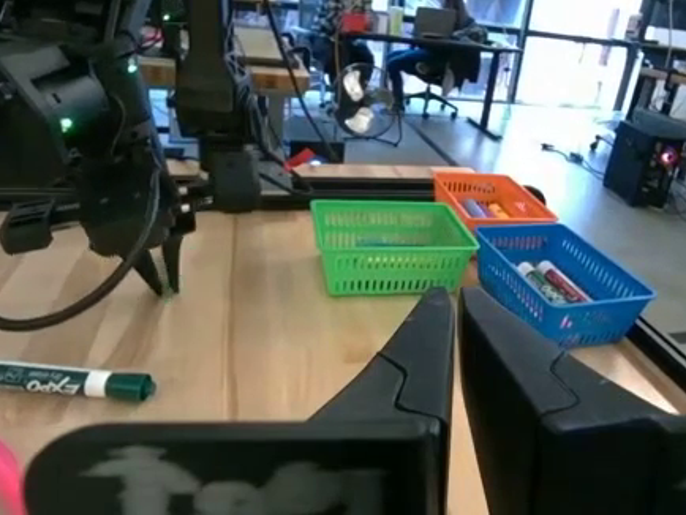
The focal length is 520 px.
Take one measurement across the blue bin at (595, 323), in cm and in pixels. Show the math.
Real span ≈ 16.9 cm
Opposite edges: (481, 227), (626, 332)
Span in pixels = √((626 − 481)² + (332 − 227)²) = 179 px
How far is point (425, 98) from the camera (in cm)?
442.4
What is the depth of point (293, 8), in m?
3.862
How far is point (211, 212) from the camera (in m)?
0.617
